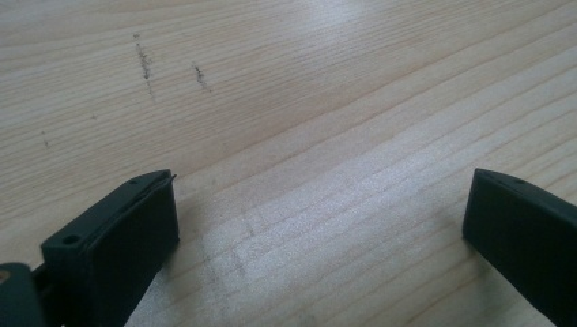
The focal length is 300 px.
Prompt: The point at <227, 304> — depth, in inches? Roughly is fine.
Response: 3 in

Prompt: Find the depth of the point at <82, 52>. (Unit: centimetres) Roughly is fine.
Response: 13 cm

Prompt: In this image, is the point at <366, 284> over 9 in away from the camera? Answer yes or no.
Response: No

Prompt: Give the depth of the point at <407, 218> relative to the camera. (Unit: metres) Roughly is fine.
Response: 0.10 m

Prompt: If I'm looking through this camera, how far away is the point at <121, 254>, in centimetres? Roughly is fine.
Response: 6 cm

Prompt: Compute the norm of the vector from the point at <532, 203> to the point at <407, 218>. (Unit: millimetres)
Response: 38 mm

